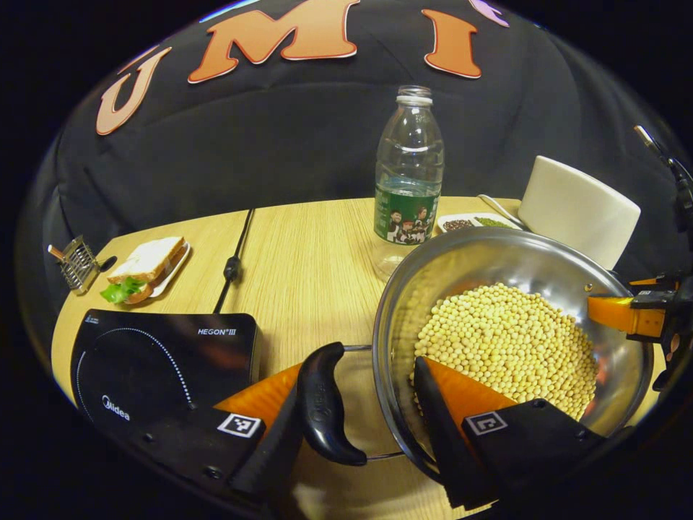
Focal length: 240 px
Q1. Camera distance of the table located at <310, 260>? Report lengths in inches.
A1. approx. 11.8 inches

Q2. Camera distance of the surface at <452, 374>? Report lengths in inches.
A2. approx. 4.2 inches

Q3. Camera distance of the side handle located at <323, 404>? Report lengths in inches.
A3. approx. 3.3 inches

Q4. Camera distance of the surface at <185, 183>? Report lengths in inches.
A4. approx. 17.8 inches

